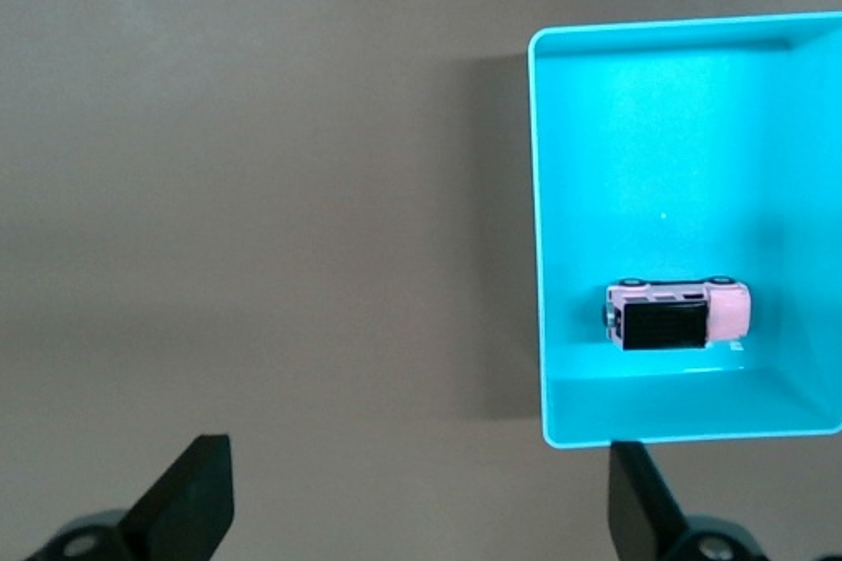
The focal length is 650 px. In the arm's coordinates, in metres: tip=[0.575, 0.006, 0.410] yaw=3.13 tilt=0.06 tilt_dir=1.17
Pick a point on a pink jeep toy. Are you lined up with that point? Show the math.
Pink jeep toy: at (648, 316)
Going straight down, the gripper lands at: (462, 209)
Error right in the image ≈ 0.154 m
Error up in the image ≈ -0.082 m
Image right, in the arm's axes = (cos(yaw), sin(yaw)) = (cos(3.13), sin(3.13)) = (-1.000, 0.012)
Image up, in the arm's axes = (-sin(yaw), cos(yaw)) = (-0.012, -1.000)
Move = error right × image right + error up × image up = 0.154 × (-1.000, 0.012) + (-0.082) × (-0.012, -1.000) = (-0.153, 0.084) m
Goal = tip + move = (0.575, 0.006) + (-0.153, 0.084) = (0.422, 0.090) m
Length of the move = √((-0.153)² + 0.084²) = 0.175 m
Lined up (within 0.02 m)? 0.175 ≥ 0.02, so no
